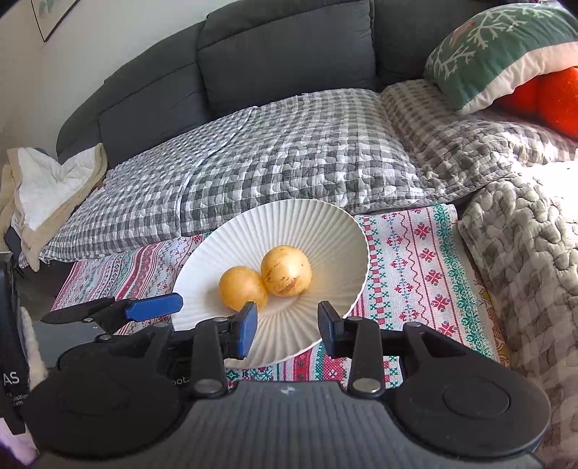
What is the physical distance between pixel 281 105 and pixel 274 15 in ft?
1.020

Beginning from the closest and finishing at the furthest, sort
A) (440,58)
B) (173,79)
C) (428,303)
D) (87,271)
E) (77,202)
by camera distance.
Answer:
(428,303) < (440,58) < (87,271) < (173,79) < (77,202)

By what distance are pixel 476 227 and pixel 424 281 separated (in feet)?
0.249

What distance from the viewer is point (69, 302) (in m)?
0.426

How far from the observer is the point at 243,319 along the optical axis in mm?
108

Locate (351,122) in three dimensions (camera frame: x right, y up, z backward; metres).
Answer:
(0.114, 0.216, -0.429)

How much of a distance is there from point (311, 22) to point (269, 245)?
660 millimetres

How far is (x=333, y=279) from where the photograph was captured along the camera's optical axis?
0.796 ft

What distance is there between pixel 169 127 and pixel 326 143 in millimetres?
713

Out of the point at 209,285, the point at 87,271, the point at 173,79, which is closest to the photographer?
the point at 209,285

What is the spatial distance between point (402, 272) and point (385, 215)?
6.4cm

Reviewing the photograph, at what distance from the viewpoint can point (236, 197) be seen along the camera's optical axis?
37.8cm

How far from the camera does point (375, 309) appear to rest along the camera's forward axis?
22.6 cm

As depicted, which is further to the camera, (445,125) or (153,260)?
(153,260)

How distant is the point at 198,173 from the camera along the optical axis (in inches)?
17.63

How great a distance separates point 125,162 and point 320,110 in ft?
2.629

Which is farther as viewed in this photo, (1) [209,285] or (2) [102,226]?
(2) [102,226]

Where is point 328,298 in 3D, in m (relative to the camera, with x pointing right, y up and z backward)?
(0.036, -0.046, -0.229)

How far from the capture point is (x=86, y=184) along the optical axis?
0.911 m

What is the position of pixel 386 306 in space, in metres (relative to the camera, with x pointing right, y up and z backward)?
(0.089, -0.054, -0.225)

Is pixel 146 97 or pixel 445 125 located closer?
pixel 445 125

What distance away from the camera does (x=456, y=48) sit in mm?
266

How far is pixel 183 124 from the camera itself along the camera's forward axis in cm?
82.4
